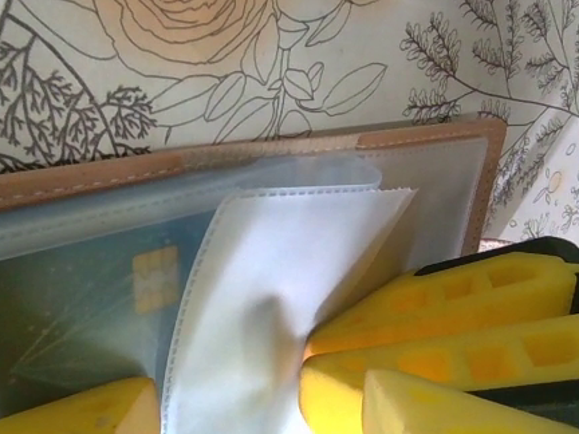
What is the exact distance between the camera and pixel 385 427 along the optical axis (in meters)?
0.080

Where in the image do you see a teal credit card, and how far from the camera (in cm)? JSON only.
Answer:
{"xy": [73, 314], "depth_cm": 8.3}

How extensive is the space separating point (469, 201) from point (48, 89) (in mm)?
123

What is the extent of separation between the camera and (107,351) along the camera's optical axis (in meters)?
0.089

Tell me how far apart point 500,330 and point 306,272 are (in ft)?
0.132

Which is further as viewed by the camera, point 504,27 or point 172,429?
point 504,27

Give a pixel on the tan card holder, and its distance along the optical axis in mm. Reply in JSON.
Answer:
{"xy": [153, 172], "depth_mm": 89}

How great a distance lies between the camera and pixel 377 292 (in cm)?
13.8

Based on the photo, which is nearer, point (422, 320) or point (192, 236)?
point (192, 236)

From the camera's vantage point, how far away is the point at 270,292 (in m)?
0.108

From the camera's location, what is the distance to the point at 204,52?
89 millimetres

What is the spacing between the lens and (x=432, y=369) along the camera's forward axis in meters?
0.105

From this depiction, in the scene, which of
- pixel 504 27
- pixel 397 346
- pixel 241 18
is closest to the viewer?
pixel 241 18

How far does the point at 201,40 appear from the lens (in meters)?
0.088

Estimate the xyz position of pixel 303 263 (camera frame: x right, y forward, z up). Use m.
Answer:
(0.003, 0.112, -0.010)

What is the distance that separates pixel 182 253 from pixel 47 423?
0.035 meters

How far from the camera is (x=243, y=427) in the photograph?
11.8 cm

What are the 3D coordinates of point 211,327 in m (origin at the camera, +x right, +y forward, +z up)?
(-0.015, 0.101, -0.021)

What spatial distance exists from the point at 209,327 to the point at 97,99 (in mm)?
47
